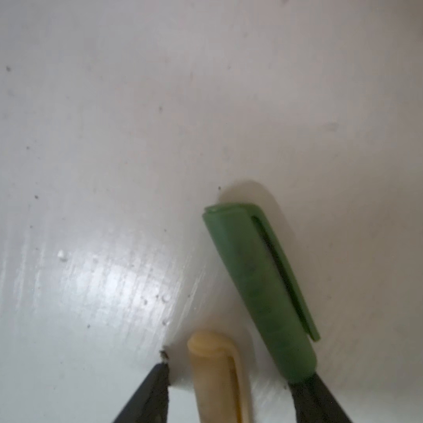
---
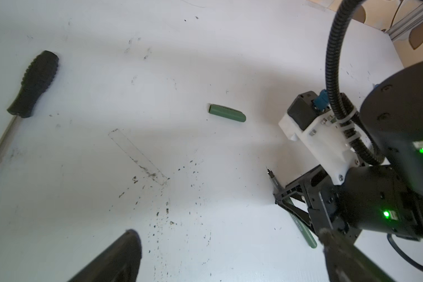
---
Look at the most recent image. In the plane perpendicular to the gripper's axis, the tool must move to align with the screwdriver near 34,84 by 206 millimeters left and 45 millimeters up.
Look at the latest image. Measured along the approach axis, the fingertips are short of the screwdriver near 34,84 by 137 millimeters.
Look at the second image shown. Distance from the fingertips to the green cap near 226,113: 202 millimeters.
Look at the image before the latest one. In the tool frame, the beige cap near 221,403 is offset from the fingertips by 2 millimeters left, 6 millimeters down and 5 millimeters back.
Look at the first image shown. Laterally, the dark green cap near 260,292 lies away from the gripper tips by 10 millimeters right.
